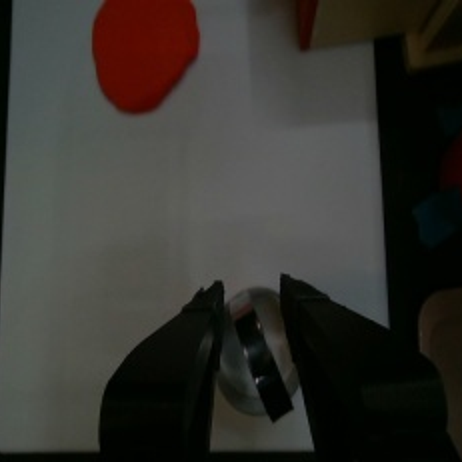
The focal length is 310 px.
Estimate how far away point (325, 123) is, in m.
0.229
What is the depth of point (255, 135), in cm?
23.0
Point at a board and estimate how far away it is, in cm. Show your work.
Location: (101, 263)
Opposite edges: (3, 225), (383, 225)
Size in the image = 383 − 3 = 380 px
Actual size ≈ 27.8 cm
Depth = focal length × actual size ÷ size in the image = 310 × 27.8 ÷ 380 = 22.7 cm
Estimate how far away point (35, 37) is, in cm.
24.1
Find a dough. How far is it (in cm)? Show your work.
Location: (147, 51)
Opposite edges: (95, 57), (195, 57)
Size in the image = 195 − 95 = 100 px
Actual size ≈ 7.5 cm
Depth = focal length × actual size ÷ size in the image = 310 × 7.5 ÷ 100 = 23.2 cm
